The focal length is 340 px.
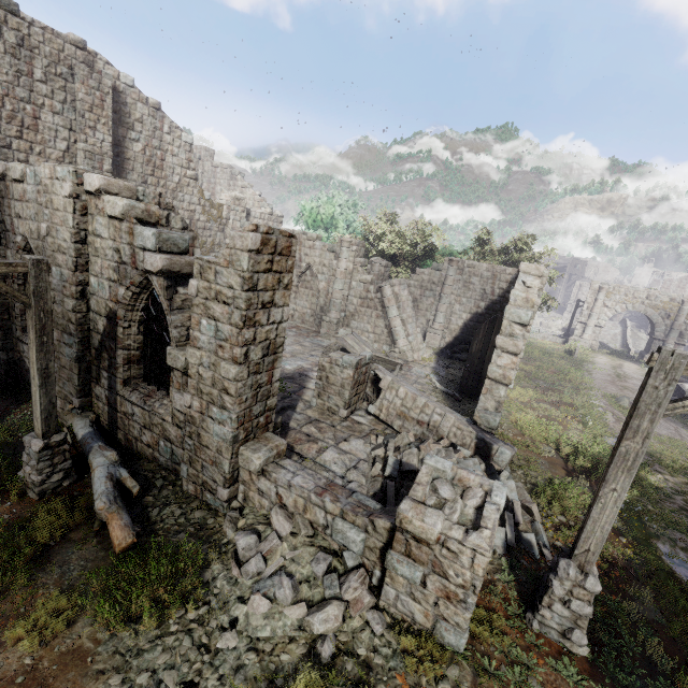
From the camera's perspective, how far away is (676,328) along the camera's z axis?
2816 centimetres

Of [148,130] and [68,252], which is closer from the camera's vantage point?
[68,252]

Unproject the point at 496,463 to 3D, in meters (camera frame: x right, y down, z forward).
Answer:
(4.12, 3.25, 9.32)

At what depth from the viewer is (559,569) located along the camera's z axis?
538 centimetres

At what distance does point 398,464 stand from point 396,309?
1206cm

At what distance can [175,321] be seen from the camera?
7473 mm

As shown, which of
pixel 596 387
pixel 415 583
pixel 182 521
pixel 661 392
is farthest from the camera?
pixel 596 387

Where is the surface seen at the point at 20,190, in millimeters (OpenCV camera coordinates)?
(-8884, -4213, 9461)

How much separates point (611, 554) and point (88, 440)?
1198cm

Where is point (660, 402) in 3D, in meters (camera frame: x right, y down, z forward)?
(4.20, 0.78, 4.57)

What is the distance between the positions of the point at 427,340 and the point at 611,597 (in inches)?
708

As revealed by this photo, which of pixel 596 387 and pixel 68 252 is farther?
pixel 596 387

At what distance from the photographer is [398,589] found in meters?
5.36

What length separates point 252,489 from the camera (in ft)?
23.0

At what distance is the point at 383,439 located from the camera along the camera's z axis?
10562 mm

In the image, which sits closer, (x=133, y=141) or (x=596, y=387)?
(x=133, y=141)

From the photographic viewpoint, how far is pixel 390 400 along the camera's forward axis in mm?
11227

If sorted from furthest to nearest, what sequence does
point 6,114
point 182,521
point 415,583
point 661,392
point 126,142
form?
point 126,142 > point 6,114 > point 182,521 > point 415,583 > point 661,392

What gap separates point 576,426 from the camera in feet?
45.1

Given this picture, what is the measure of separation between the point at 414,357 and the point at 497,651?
1500 centimetres

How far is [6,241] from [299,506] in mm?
11780

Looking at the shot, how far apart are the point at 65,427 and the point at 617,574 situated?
13.1 m

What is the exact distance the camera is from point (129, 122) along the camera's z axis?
1739 centimetres
